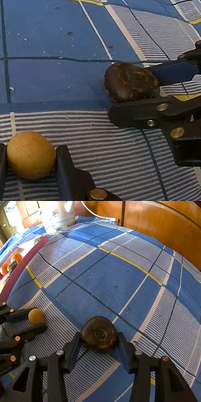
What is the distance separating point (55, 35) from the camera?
0.194 m

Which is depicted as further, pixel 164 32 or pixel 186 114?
pixel 164 32

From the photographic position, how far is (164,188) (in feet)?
0.458

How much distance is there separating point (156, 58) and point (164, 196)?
0.142 m

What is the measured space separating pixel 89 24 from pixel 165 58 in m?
0.092

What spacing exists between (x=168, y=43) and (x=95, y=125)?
6.78 inches

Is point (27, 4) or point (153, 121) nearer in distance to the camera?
point (153, 121)

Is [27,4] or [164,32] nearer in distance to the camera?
[27,4]

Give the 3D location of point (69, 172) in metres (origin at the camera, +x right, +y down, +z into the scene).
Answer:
(-0.012, 0.032, 0.093)

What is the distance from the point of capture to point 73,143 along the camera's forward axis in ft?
0.442

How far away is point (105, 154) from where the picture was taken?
13.8 cm

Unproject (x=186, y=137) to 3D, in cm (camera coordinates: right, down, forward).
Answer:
(4.0, 1.6, 9.3)

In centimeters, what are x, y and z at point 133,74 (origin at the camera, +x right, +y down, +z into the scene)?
(2.6, -1.9, 16.6)

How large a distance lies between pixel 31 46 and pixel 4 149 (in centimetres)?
10.3

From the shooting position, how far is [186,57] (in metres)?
0.166

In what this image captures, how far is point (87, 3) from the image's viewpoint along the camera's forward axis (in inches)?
10.01

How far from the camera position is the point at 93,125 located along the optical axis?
149 mm

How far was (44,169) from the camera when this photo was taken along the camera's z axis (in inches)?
4.07

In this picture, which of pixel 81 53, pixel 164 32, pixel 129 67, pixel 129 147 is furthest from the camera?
pixel 164 32

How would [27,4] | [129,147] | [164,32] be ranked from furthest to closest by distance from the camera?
[164,32]
[27,4]
[129,147]

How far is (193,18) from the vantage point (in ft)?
1.174

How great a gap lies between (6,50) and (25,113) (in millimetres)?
64
